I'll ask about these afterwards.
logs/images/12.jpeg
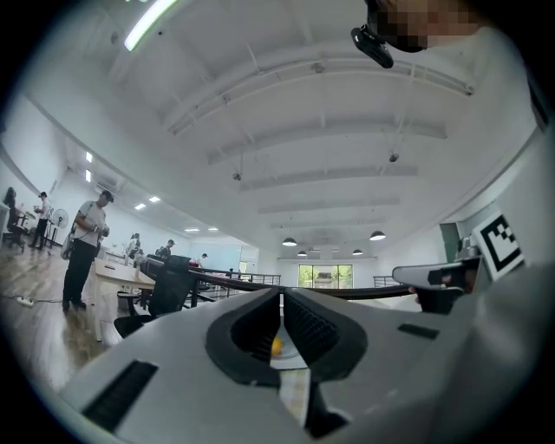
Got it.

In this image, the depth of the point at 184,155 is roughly 2.41m.
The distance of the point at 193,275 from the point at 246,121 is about 2.70m.
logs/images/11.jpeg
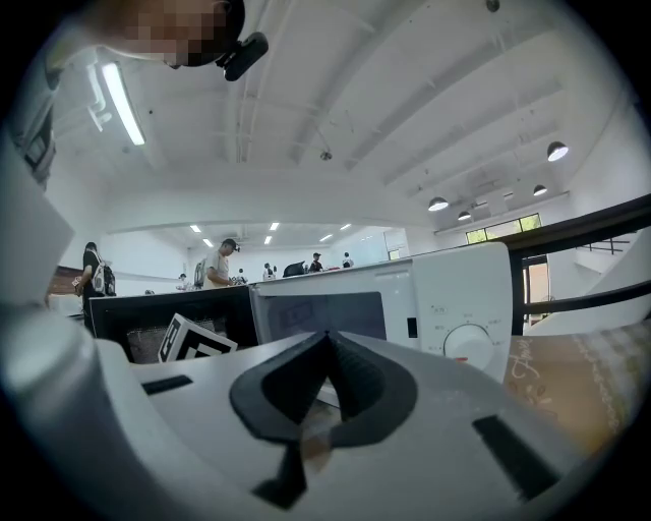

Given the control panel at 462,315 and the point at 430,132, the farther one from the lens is the point at 430,132.
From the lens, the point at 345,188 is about 3.87m away.
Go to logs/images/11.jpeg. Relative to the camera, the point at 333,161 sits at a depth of 3.42m.
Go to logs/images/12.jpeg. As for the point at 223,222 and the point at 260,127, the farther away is the point at 223,222.
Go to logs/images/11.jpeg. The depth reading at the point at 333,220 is 3.63m.
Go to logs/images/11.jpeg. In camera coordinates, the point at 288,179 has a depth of 3.15m.
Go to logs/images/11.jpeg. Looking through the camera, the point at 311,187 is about 3.41m away.
